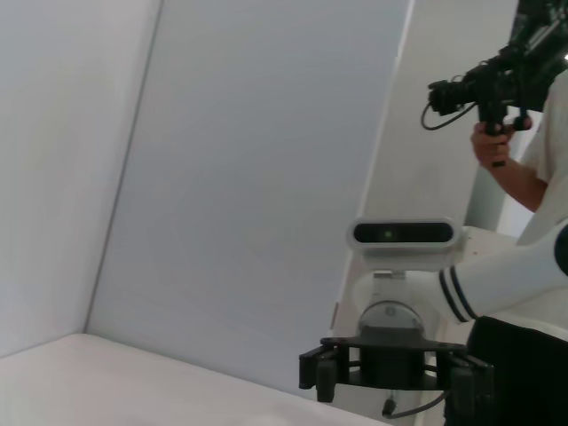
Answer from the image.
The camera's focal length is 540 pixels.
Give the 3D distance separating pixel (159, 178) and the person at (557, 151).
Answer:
About 727 millimeters.
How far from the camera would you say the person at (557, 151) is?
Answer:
About 1014 millimeters.
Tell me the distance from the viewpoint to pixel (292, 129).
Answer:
About 835 millimeters.
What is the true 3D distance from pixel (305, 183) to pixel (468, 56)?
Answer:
About 1286 millimeters.
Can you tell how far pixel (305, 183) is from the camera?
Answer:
About 836 millimeters.
